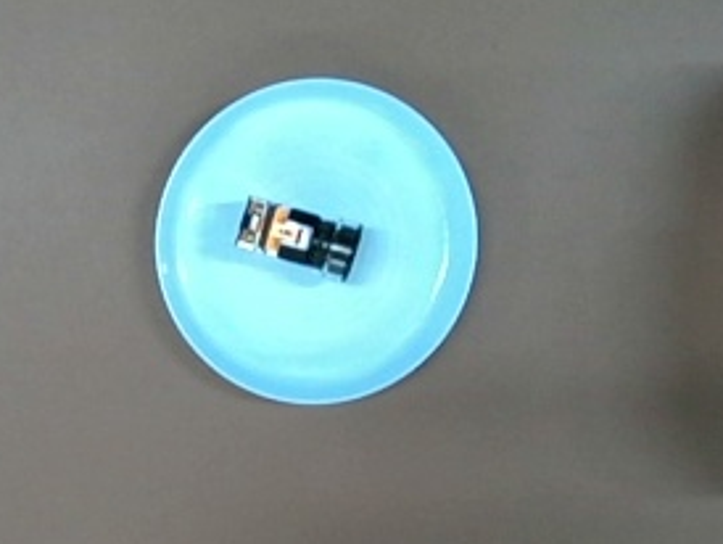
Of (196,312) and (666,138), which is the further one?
(666,138)

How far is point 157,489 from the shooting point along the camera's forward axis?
1.991ft

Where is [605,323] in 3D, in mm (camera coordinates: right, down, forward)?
(144, 33, 644)

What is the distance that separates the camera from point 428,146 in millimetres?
613

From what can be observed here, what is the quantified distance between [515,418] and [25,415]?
0.980 ft

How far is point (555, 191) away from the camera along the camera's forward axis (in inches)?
25.11

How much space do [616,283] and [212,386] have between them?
24.9cm

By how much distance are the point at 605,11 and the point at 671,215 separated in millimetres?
123

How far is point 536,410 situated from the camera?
639 millimetres

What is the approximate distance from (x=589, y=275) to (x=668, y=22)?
0.149 meters

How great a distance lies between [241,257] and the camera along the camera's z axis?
1.988 feet

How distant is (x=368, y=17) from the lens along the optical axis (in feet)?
2.032

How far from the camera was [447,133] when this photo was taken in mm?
628

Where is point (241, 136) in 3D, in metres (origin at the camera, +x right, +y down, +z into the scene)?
(-0.070, -0.077, 0.602)

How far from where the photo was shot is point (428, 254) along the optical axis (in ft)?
2.037

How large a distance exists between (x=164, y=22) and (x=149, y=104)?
0.047 m

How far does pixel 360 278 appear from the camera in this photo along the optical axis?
2.025 ft

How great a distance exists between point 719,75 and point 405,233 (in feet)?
0.662

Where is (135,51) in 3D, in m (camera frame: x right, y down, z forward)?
(-0.131, -0.126, 0.600)

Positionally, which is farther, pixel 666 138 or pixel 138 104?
pixel 666 138
